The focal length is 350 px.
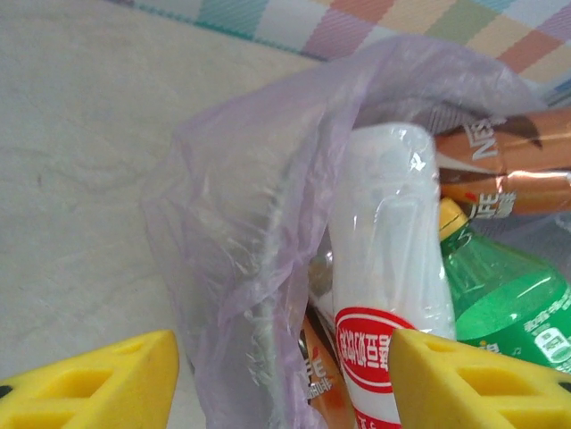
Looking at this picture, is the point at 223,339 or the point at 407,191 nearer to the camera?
the point at 223,339

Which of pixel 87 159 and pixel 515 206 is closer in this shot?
pixel 515 206

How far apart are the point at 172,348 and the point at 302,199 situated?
6.6 centimetres

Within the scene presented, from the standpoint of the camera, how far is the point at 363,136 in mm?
151

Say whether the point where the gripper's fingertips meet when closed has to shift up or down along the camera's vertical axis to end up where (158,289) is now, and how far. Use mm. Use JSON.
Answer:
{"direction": "down", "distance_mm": 42}

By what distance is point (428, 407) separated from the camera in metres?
0.070

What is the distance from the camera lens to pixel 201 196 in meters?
0.123

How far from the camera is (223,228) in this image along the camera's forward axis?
0.393ft

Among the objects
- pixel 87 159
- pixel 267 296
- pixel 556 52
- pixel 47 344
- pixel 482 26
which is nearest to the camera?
pixel 267 296

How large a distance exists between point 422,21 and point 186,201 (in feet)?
1.898

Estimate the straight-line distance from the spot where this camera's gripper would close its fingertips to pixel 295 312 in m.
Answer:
0.057

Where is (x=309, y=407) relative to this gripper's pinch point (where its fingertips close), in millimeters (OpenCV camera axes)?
(10, 34, 32)

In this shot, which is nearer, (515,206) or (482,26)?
(515,206)

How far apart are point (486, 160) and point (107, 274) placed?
1.129 feet

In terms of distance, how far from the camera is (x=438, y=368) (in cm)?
6.8

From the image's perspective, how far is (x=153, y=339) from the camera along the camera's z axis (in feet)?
0.268

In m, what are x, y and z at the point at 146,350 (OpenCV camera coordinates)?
(-0.029, 0.029, 0.076)

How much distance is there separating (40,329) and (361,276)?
312mm

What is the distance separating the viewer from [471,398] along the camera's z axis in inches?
2.29

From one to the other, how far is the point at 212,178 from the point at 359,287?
0.081m

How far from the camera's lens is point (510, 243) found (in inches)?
10.52

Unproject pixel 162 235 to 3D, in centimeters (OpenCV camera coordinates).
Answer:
(-4.5, 0.8, 13.4)

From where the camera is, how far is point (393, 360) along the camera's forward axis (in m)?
0.090

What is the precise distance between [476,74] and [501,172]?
0.060 metres

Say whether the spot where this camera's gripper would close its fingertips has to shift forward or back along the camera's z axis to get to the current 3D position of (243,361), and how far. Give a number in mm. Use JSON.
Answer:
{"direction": "forward", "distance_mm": 30}

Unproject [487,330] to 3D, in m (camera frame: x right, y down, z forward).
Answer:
(0.098, 0.054, 0.164)

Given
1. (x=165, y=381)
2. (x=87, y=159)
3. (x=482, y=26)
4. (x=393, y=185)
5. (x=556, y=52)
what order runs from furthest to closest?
(x=556, y=52) > (x=482, y=26) > (x=87, y=159) > (x=393, y=185) > (x=165, y=381)
